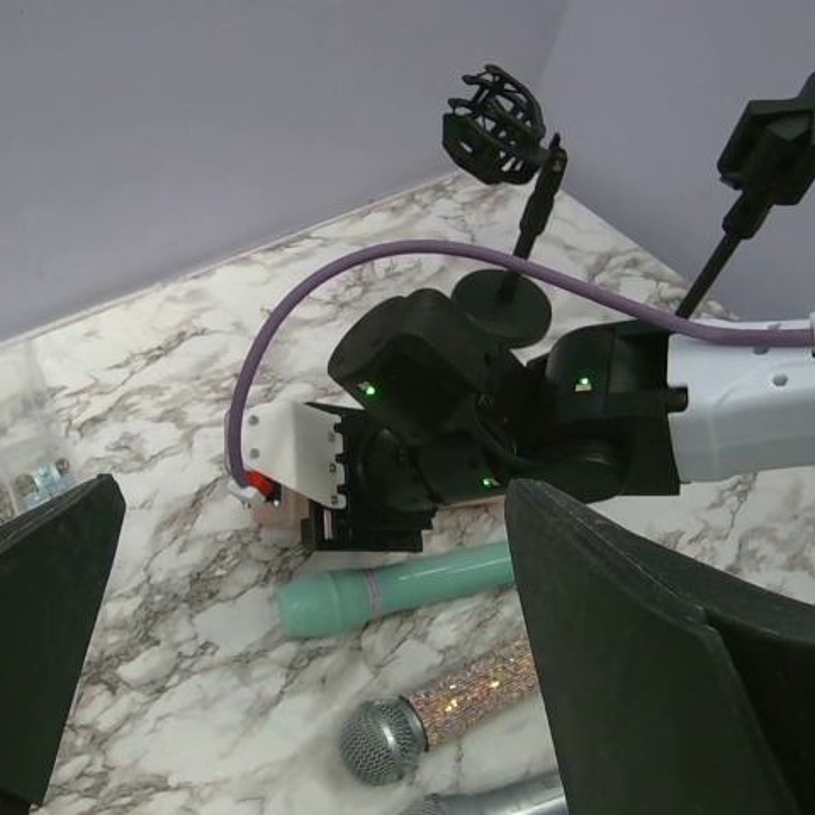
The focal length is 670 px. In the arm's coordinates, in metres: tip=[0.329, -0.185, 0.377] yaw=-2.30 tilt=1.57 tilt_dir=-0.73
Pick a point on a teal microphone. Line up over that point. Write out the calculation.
Teal microphone: at (325, 603)
Going straight down, the gripper lands at: (283, 802)
Error right in the picture ≈ 0.021 m
Error up in the picture ≈ 0.115 m
Picture right, in the arm's axes = (cos(yaw), sin(yaw)) = (cos(-2.30), sin(-2.30)) = (-0.666, -0.746)
Picture up, in the arm's axes = (-sin(yaw), cos(yaw)) = (0.746, -0.666)
Move = error right × picture right + error up × picture up = 0.021 × (-0.666, -0.746) + 0.115 × (0.746, -0.666) = (0.072, -0.092) m
New position = tip + move = (0.329, -0.185) + (0.072, -0.092) = (0.401, -0.277) m
Length of the move = √(0.072² + (-0.092)²) = 0.117 m
Lined up before the move (within 0.02 m)? 0.117 ≥ 0.02, so no
